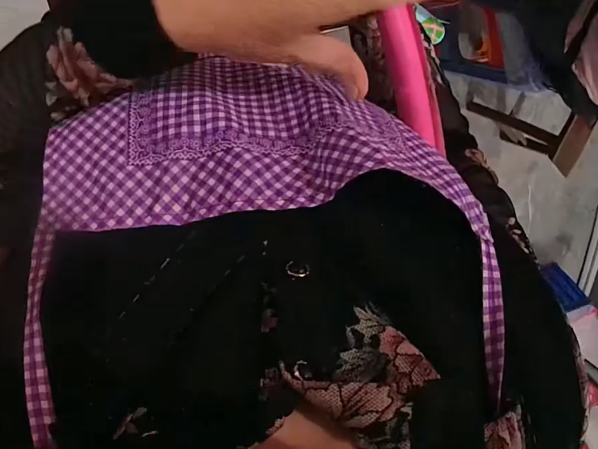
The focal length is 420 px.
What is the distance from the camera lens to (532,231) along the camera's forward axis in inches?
82.71

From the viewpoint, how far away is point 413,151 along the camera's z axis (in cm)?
22.2

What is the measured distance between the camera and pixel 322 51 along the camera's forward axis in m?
0.207

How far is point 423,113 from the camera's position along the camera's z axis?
0.882 feet

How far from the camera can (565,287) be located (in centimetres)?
225.3

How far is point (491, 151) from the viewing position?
1698 mm

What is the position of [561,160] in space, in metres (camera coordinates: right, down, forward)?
(0.957, -0.207, 1.257)

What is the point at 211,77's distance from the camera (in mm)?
256

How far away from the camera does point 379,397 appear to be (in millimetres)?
135

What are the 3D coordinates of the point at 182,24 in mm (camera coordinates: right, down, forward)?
(-50, -92, 171)

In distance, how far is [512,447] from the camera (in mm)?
133
